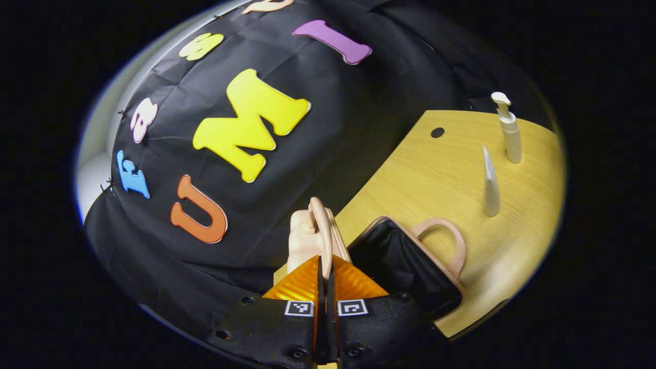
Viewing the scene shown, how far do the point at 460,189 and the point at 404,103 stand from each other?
431 millimetres

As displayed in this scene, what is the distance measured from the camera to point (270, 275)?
0.68 meters

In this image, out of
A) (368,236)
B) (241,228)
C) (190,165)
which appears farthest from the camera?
(241,228)

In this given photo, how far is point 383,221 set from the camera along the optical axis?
1.150 ft

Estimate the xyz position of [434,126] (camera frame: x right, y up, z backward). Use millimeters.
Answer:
(391, 247, -461)

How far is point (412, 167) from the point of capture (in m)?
0.46

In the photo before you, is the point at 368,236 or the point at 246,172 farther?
the point at 246,172

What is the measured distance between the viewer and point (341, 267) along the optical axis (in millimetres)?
110

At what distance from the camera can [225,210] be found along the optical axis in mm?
528

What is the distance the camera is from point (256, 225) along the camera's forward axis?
0.57 m

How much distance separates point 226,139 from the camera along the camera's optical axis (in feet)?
1.45

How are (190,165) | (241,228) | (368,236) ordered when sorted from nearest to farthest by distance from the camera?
(368,236)
(190,165)
(241,228)

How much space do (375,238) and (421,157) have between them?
32.3 centimetres

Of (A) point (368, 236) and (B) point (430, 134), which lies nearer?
(A) point (368, 236)

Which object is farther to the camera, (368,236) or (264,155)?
(264,155)

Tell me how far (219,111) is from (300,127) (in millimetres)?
296

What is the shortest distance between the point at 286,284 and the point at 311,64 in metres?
0.62

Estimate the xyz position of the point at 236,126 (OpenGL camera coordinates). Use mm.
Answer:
(-295, 221, -433)

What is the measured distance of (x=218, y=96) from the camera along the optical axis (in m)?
0.38

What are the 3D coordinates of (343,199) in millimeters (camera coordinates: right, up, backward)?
(59, -54, -601)

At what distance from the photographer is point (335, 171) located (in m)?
0.56

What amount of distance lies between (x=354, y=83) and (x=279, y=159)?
0.39 meters

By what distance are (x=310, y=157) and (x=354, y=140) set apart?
163 millimetres
